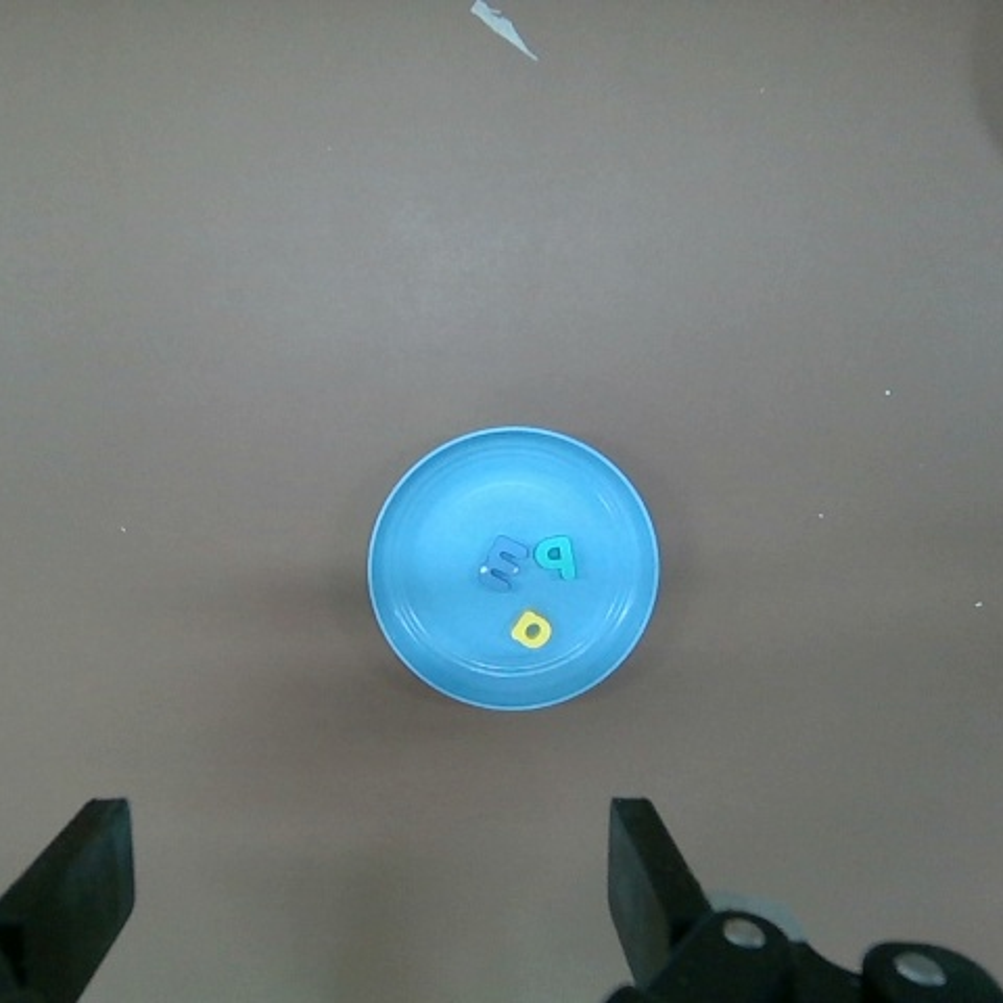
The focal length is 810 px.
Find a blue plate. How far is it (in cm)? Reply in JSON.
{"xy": [512, 565], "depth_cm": 56.7}
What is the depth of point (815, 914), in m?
0.60
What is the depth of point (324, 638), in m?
0.59
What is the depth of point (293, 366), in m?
0.56
